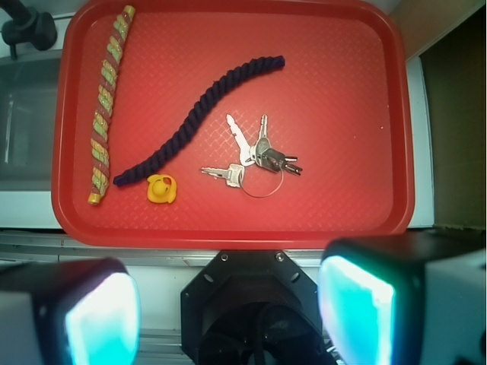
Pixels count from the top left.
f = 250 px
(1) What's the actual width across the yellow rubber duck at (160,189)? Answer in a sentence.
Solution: I'd put it at 3.1 cm.
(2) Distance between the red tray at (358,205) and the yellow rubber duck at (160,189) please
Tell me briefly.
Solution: Looks like 22.1 cm.
